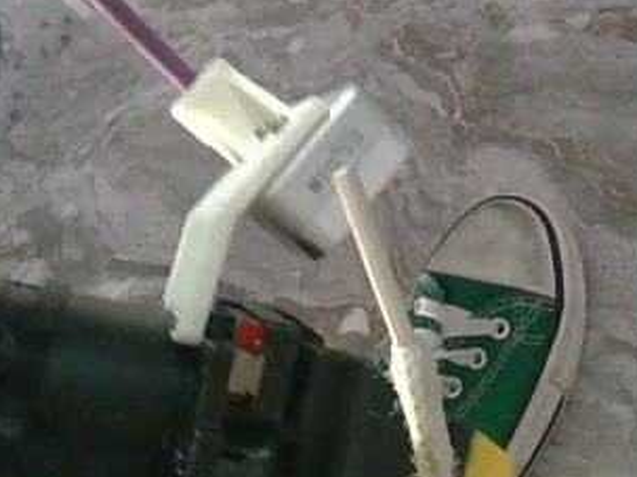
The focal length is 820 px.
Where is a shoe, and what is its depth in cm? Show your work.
Position in the image: (499, 291)
Edge pixels: (415, 281), (577, 371)
Size in the image = sqrt((577 - 415)^2 + (371 - 281)^2) = 185 px
True size: about 8.8 cm
Distance = focal length * true size / size in the image = 820 * 8.8 / 185 = 39.0 cm
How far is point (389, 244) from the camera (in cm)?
48.4
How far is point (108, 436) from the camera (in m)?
0.188
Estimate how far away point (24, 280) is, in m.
0.659
